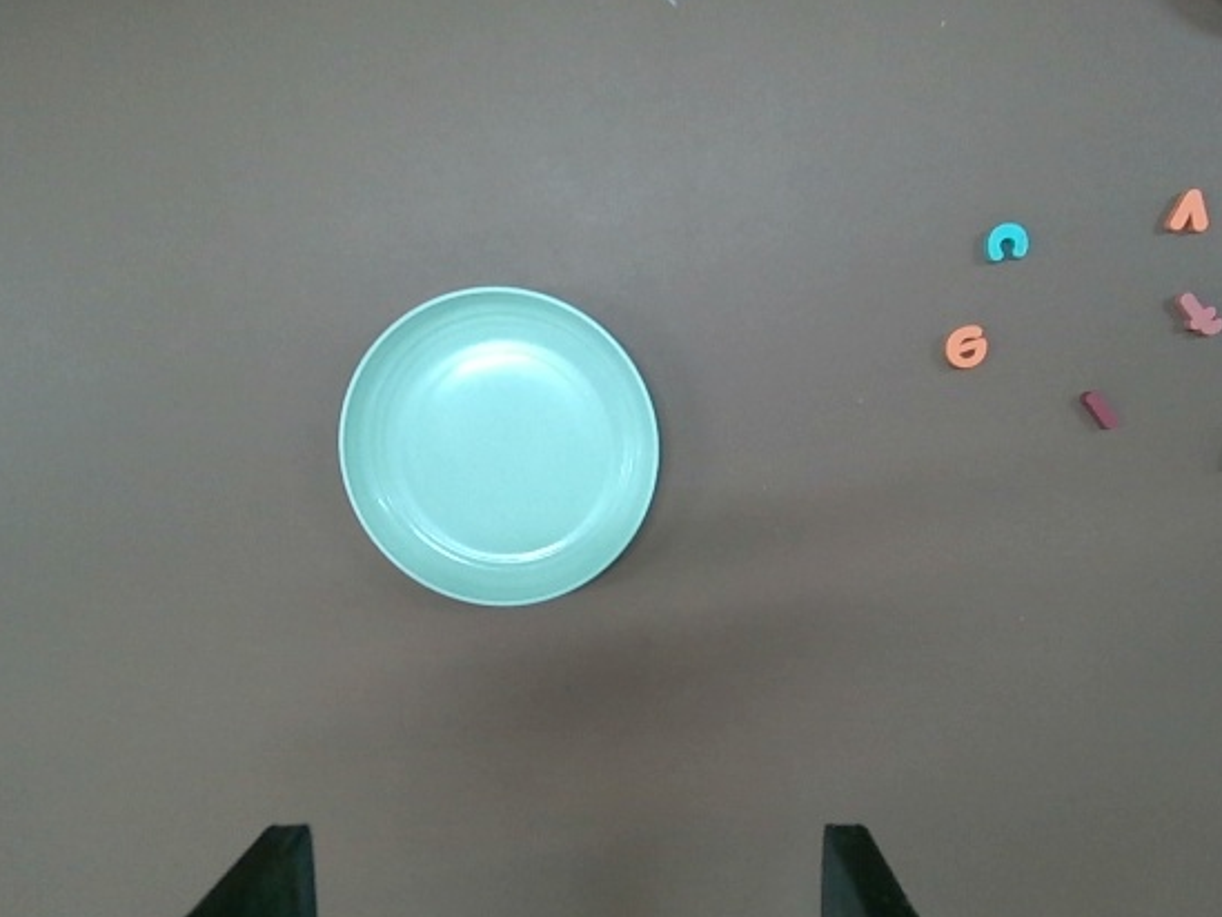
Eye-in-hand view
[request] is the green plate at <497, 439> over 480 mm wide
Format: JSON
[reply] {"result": false}
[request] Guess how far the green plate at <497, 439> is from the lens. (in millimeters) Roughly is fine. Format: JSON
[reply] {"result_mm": 549}
